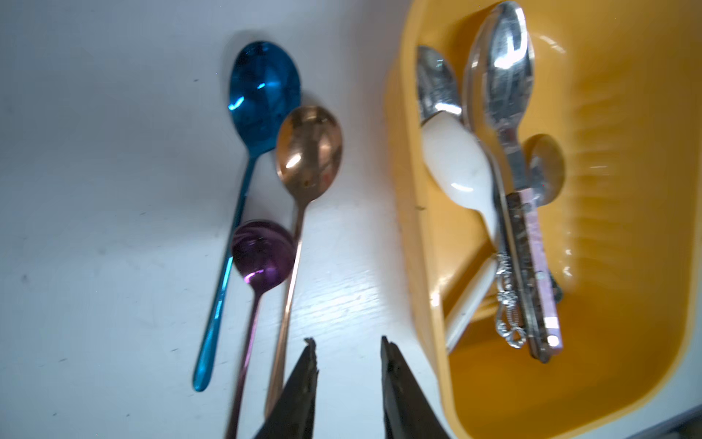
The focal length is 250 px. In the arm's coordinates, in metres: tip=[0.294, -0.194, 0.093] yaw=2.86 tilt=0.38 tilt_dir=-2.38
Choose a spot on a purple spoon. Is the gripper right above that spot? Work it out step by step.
Purple spoon: at (261, 243)
Where the gripper would land: (327, 274)
Gap right in the image ≈ -0.040 m
Gap up in the image ≈ 0.029 m
Image right, in the arm's axes = (cos(yaw), sin(yaw)) = (cos(2.86), sin(2.86)) = (-0.961, 0.278)
Image up, in the arm's axes = (-sin(yaw), cos(yaw)) = (-0.278, -0.961)
Move = gap right × image right + gap up × image up = -0.040 × (-0.961, 0.278) + 0.029 × (-0.278, -0.961) = (0.030, -0.039) m
New position = tip + move = (0.294, -0.194) + (0.030, -0.039) = (0.324, -0.233) m
Distance to move = √(0.030² + (-0.039)²) = 0.049 m
Lined up (within 0.02 m)? 0.049 ≥ 0.02, so no
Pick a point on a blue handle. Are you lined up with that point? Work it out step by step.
Blue handle: at (206, 359)
Where the gripper would land: (327, 274)
Gap right in the image ≈ -0.083 m
Gap up in the image ≈ -0.051 m
Image right, in the arm's axes = (cos(yaw), sin(yaw)) = (cos(2.86), sin(2.86)) = (-0.961, 0.278)
Image up, in the arm's axes = (-sin(yaw), cos(yaw)) = (-0.278, -0.961)
Move = gap right × image right + gap up × image up = -0.083 × (-0.961, 0.278) + (-0.051) × (-0.278, -0.961) = (0.094, 0.026) m
New position = tip + move = (0.294, -0.194) + (0.094, 0.026) = (0.388, -0.168) m
Distance to move = √(0.094² + 0.026²) = 0.098 m
Lined up (within 0.02 m)? 0.098 ≥ 0.02, so no
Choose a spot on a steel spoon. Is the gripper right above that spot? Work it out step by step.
Steel spoon: at (264, 86)
Where the gripper would land: (327, 274)
Gap right in the image ≈ -0.034 m
Gap up in the image ≈ 0.108 m
Image right, in the arm's axes = (cos(yaw), sin(yaw)) = (cos(2.86), sin(2.86)) = (-0.961, 0.278)
Image up, in the arm's axes = (-sin(yaw), cos(yaw)) = (-0.278, -0.961)
Move = gap right × image right + gap up × image up = -0.034 × (-0.961, 0.278) + 0.108 × (-0.278, -0.961) = (0.003, -0.113) m
New position = tip + move = (0.294, -0.194) + (0.003, -0.113) = (0.297, -0.307) m
Distance to move = √(0.003² + (-0.113)²) = 0.113 m
Lined up (within 0.02 m)? 0.113 ≥ 0.02, so no
